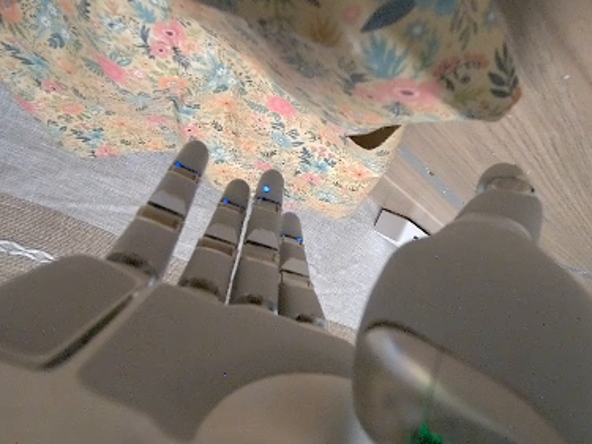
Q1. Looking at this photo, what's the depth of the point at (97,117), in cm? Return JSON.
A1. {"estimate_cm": 36.5}

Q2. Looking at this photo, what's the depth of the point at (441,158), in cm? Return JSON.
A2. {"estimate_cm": 28.2}

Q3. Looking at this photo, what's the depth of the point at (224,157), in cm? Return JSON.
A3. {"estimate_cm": 36.1}

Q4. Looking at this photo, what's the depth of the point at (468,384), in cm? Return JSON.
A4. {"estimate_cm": 4.5}

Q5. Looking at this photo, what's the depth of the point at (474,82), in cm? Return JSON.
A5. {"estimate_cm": 9.2}

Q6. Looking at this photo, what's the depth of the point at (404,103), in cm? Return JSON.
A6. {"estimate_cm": 10.8}

